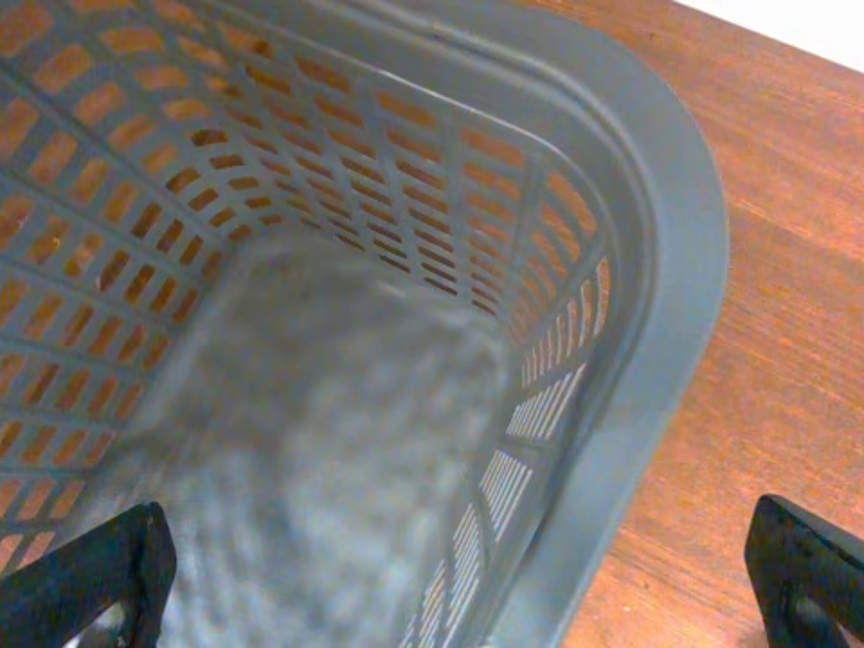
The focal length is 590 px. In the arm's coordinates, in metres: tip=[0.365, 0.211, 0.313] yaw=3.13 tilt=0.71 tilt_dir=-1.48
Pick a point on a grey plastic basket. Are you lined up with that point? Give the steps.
Grey plastic basket: at (128, 134)
Spot straight below the gripper: (502, 487)
Gap right in the picture ~ -0.188 m
Gap up in the picture ~ 0.177 m
Picture right, in the arm's axes = (cos(yaw), sin(yaw)) = (cos(3.13), sin(3.13)) = (-1.000, 0.012)
Picture up, in the arm's axes = (-sin(yaw), cos(yaw)) = (-0.012, -1.000)
Move = gap right * picture right + gap up * picture up = -0.188 * (-1.000, 0.012) + 0.177 * (-0.012, -1.000) = (0.186, -0.179) m
Target = tip + move = (0.365, 0.211) + (0.186, -0.179) = (0.551, 0.032) m
Distance to move = sqrt(0.186**2 + (-0.179)**2) = 0.258 m
Lined up (within 0.02 m)? 0.258 >= 0.02, so no
